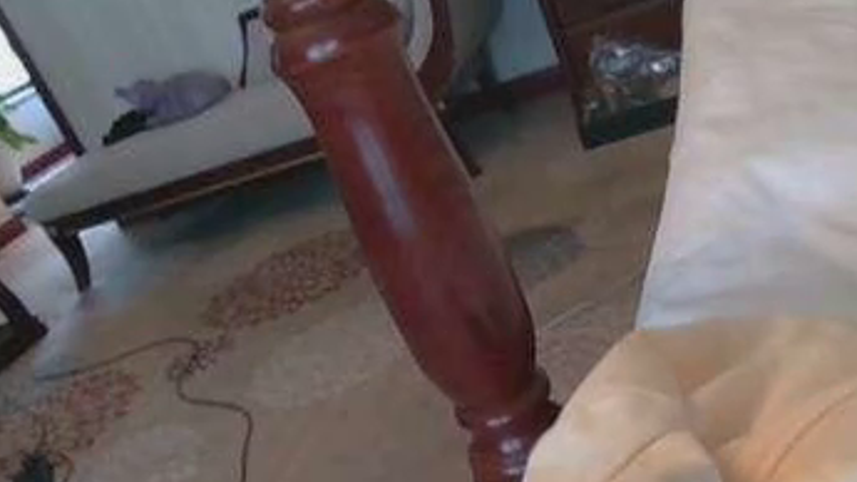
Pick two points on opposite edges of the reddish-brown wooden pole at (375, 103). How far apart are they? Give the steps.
True span ~ 7.6 cm
Opposite edges: (315, 132), (419, 83)
Span in the image = sqrt((419 - 315)**2 + (132 - 83)**2) = 115 px
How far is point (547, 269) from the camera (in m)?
2.277
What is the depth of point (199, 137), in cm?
325.9
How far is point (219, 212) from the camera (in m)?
3.806
